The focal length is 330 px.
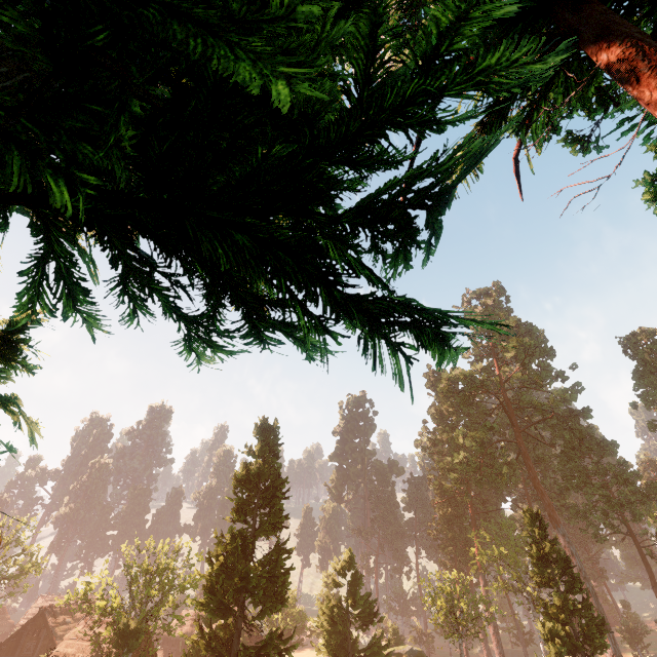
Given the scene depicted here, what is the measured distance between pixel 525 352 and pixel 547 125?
46.1 meters

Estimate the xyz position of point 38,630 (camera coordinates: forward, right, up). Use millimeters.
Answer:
(38281, -33795, -35231)

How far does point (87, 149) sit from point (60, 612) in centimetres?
6337

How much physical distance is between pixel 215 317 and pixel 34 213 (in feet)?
4.03

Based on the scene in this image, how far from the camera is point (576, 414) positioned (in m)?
47.8

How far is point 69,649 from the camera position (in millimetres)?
30719

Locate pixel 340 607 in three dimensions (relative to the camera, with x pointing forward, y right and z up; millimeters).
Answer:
(31016, 1115, -26315)

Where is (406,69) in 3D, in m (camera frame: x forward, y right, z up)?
(2.41, 0.57, 1.90)

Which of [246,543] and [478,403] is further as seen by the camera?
[478,403]

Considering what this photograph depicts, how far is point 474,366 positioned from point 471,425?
967 cm

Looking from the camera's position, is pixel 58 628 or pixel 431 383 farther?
pixel 431 383

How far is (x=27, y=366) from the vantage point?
4.09 metres

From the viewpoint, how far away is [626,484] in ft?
128

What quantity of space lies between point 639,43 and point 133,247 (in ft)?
21.3

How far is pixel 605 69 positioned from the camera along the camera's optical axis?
4664mm

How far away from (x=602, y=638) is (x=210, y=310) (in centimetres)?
3657

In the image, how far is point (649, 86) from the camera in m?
3.99

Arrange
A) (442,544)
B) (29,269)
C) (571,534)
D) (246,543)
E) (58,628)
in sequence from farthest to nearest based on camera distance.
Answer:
(571,534) > (442,544) > (58,628) > (246,543) > (29,269)

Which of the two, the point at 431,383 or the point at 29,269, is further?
the point at 431,383

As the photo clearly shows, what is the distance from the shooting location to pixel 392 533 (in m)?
68.4

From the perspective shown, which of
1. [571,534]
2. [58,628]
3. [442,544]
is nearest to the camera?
[58,628]

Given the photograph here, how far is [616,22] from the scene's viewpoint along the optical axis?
4629mm

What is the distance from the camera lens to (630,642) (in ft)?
145
